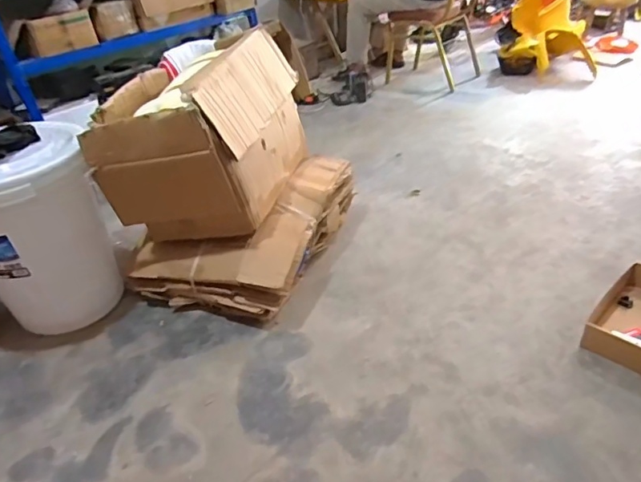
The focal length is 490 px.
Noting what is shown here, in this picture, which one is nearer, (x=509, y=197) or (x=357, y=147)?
(x=509, y=197)

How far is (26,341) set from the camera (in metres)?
1.550

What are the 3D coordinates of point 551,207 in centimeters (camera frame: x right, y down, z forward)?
(87.1, -12.1, 185.2)

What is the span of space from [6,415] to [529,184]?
1.995 meters

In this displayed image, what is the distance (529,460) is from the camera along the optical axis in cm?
101.6

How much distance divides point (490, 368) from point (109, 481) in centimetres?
96.2

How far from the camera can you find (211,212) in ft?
4.748

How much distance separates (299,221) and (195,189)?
1.049ft

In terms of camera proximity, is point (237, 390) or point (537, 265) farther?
point (537, 265)

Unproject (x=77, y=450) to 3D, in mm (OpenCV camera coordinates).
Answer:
(-596, 514, 1159)

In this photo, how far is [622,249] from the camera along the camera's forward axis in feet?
5.387

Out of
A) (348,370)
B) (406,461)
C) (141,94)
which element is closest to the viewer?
(406,461)

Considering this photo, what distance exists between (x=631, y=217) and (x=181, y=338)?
1.592 m

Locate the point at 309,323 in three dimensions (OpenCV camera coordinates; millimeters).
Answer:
(-33, 255, 1475)

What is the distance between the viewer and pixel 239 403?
1222 mm

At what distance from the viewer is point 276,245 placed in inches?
58.25

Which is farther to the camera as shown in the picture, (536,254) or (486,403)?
(536,254)

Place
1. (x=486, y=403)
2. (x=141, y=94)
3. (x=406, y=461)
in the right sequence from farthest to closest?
(x=141, y=94) > (x=486, y=403) > (x=406, y=461)

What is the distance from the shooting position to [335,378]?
1.280 m

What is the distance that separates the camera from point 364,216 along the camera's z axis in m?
2.032

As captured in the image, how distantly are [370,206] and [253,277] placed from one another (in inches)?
31.31

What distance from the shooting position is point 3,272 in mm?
1411

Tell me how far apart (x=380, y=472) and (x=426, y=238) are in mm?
973
